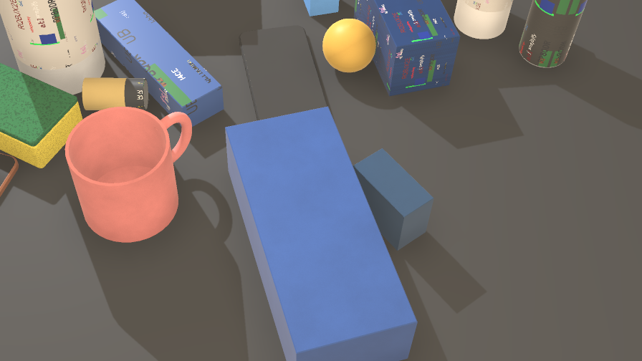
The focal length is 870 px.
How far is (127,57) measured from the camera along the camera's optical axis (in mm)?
904

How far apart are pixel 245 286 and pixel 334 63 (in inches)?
10.66

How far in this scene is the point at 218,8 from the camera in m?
0.992

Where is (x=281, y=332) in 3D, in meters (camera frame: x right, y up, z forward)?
(-0.032, -0.126, 0.719)

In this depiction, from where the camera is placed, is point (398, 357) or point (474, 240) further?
point (474, 240)

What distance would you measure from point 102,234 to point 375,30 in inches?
13.94

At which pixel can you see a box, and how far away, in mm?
(317, 242), 725 mm

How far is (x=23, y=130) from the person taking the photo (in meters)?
0.820

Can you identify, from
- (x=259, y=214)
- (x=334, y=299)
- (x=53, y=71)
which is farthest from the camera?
(x=53, y=71)

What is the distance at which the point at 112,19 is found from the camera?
921 millimetres

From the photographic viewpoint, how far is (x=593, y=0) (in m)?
1.026

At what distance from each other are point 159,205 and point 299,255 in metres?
0.145

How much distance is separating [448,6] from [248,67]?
0.836ft

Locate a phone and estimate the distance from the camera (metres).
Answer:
(281,71), 0.923 metres

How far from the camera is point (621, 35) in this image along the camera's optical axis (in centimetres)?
99.1

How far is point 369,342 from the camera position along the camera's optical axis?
2.253ft

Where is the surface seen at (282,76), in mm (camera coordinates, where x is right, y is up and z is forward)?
(-41, 110, 919)

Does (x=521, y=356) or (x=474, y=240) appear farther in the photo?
(x=474, y=240)

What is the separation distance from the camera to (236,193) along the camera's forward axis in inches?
32.56
